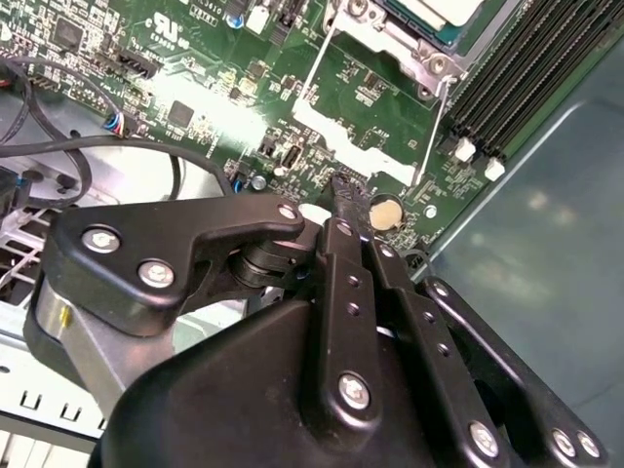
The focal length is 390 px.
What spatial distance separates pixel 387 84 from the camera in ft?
0.62

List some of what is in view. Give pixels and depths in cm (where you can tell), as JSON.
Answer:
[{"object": "chip", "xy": [434, 11]}, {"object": "cpu cover", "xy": [409, 47], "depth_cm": 17.4}]

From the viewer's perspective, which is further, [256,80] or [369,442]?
[256,80]

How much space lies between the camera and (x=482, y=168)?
0.19m

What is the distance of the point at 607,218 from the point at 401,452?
13.8cm

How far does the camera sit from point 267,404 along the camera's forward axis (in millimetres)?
61

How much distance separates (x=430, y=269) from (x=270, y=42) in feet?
0.51

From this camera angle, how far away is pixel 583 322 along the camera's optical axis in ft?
0.46

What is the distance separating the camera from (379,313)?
0.10 m

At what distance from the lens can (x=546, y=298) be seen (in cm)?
15.8

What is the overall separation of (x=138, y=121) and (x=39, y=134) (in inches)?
2.26

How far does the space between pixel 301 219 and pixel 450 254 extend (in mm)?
137

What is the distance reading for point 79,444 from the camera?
201mm

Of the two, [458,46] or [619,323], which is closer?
[619,323]

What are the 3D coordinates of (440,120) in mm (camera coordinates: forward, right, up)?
(199, 67, 58)

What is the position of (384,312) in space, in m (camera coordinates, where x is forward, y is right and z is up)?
(0.103, 0.020, -0.021)

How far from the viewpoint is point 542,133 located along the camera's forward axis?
0.20 meters

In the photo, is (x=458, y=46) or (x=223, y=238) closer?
(x=223, y=238)
